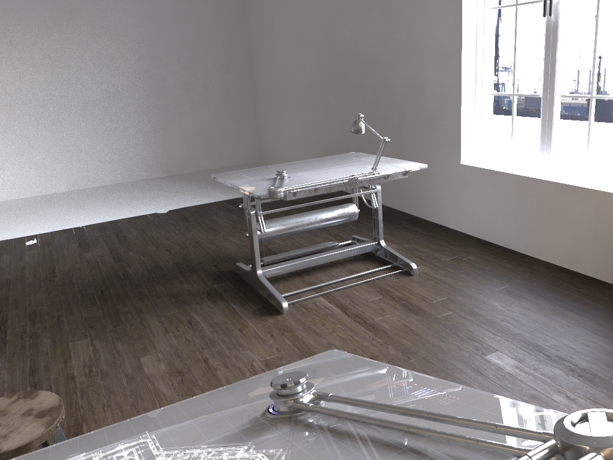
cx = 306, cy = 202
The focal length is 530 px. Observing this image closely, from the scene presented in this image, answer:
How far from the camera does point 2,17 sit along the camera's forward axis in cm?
658

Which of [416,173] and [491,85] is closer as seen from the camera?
[491,85]

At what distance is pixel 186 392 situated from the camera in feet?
8.50

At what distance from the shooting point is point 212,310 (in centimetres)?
345

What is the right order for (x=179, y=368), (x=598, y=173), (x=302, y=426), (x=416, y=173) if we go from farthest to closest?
(x=416, y=173) > (x=598, y=173) > (x=179, y=368) > (x=302, y=426)

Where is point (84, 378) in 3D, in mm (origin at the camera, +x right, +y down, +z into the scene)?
(-1160, 920, 2765)

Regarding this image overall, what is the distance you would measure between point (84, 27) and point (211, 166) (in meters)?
2.58

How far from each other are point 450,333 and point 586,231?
132 cm

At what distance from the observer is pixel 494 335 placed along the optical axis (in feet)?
9.57

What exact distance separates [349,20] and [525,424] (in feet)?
17.1

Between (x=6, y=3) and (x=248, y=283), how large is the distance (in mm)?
5271

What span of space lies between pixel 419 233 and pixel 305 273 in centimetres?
126

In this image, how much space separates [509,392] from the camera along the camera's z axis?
243 cm

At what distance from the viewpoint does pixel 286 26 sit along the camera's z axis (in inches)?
271

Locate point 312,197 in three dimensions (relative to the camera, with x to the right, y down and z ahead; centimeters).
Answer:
(7, -6, 613)

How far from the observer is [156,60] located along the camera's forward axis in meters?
7.53

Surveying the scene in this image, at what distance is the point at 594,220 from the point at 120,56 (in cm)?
624

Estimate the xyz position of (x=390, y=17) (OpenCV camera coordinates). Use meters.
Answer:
(0.78, -1.73, 4.98)

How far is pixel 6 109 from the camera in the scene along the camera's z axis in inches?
268

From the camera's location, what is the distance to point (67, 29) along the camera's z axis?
6.94m

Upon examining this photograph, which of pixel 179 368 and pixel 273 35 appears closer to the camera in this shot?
pixel 179 368

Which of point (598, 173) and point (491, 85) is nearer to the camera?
point (598, 173)

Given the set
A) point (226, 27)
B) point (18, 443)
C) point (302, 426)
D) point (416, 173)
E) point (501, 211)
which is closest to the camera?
point (302, 426)
